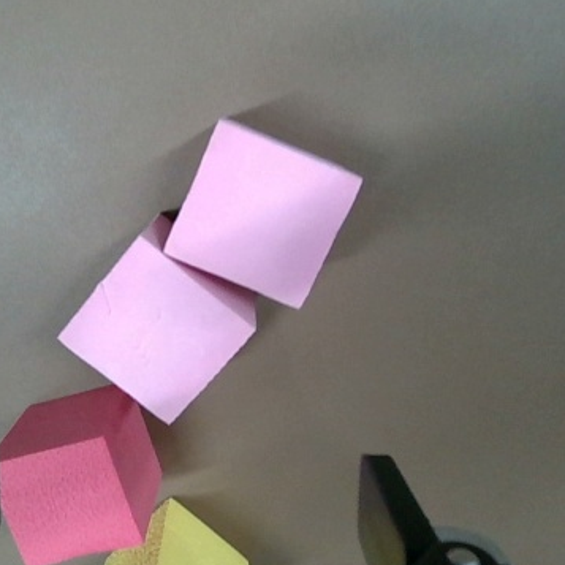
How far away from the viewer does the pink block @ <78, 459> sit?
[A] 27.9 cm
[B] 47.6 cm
A
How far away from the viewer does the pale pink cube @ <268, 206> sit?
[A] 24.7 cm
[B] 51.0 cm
A
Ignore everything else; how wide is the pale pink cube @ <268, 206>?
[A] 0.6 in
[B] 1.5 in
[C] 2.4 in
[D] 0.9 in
C
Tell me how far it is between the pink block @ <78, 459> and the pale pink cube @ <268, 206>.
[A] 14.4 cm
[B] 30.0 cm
A
